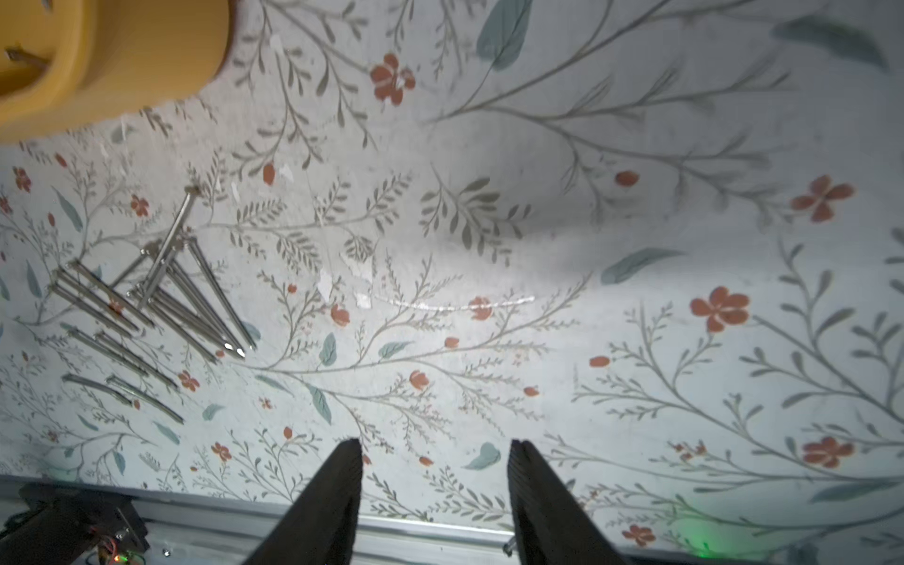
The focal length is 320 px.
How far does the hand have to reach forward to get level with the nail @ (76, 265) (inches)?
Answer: ~5.8 in.
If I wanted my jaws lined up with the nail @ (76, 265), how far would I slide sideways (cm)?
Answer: 27.0 cm to the left.
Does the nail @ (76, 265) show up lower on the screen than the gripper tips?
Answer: No.
